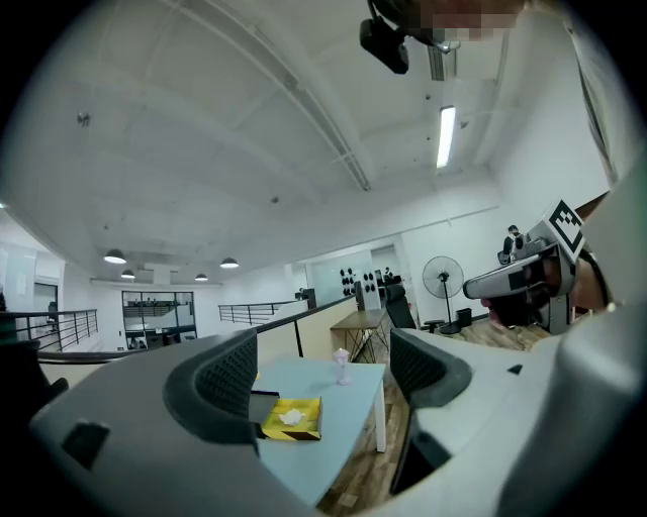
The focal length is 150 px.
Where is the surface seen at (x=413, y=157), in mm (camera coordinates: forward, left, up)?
(2575, -1818, 2063)

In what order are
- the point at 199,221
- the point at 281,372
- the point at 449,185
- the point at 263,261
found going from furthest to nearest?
the point at 263,261 > the point at 199,221 > the point at 449,185 > the point at 281,372

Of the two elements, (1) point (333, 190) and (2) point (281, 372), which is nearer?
(2) point (281, 372)

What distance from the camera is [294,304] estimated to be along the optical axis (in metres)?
3.719

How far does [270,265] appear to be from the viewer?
4.878m

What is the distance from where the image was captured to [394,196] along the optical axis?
3237 millimetres

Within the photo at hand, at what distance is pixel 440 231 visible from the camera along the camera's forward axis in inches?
109.34

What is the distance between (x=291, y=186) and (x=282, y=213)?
1.385 m

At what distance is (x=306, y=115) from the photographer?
157.7 cm

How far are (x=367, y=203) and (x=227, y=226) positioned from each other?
13.949 feet

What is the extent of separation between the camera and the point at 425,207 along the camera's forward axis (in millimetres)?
2916

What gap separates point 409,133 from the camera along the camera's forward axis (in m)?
2.022

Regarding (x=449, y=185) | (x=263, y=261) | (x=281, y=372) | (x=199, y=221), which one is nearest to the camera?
(x=281, y=372)

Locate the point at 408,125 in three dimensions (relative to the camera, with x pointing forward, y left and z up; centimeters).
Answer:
(186.0, -135.8, 215.1)

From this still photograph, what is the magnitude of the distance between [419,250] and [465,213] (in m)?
1.328

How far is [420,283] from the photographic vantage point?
2.942m

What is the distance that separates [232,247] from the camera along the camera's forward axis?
572.6 cm

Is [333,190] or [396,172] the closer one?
[396,172]

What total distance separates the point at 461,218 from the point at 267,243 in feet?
17.868

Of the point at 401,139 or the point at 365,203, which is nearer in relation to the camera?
the point at 401,139

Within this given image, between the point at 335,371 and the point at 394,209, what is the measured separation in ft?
11.056

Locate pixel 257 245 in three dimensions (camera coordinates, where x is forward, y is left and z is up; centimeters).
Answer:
(521.9, 248.0, 37.7)

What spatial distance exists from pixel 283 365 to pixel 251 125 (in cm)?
294.0
